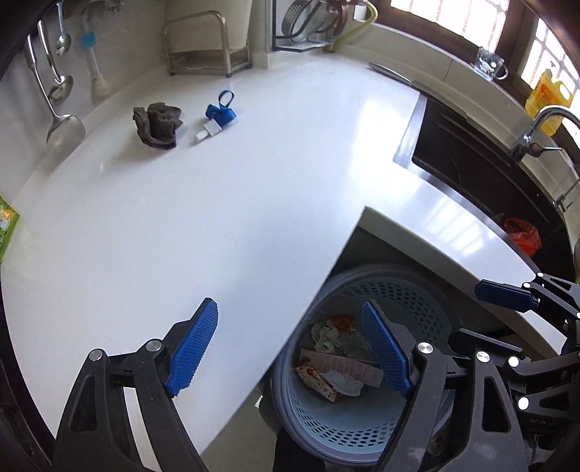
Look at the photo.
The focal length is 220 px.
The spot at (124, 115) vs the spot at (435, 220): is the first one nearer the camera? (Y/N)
N
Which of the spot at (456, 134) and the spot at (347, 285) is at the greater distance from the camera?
The spot at (456, 134)
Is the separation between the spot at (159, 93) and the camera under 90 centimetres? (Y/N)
Y
